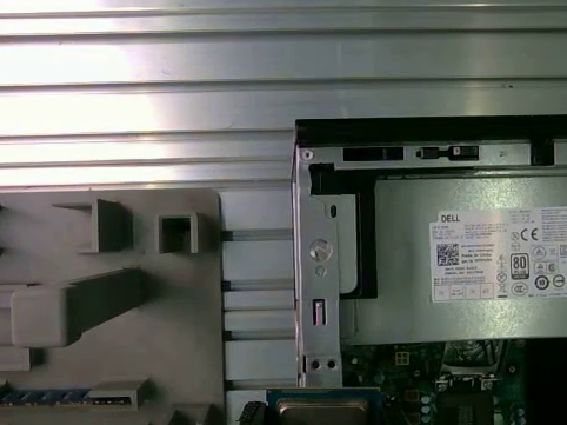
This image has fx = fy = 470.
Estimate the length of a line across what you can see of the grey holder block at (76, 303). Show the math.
Actual size ≈ 2.8 cm
Opposite edges: (72, 281), (82, 332)
Size in pixels = sqrt((82 - 72)^2 + (332 - 281)^2) = 52 px
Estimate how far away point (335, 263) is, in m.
0.201
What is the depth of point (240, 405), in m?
0.370
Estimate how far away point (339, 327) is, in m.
0.213
